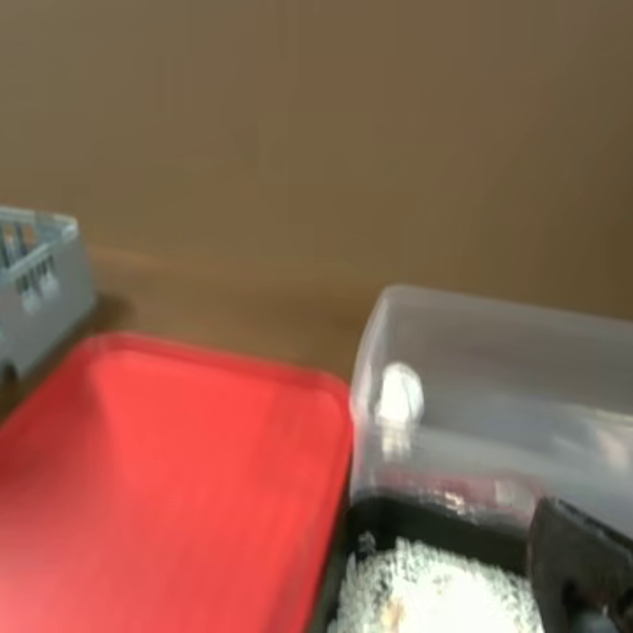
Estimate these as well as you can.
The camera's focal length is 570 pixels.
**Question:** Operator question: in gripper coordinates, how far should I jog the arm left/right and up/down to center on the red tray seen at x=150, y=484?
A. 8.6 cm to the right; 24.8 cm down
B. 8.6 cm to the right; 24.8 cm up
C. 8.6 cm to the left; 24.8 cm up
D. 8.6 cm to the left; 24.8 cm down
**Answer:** D. 8.6 cm to the left; 24.8 cm down

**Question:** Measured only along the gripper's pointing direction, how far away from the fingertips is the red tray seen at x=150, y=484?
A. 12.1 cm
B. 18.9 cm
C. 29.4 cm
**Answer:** C. 29.4 cm

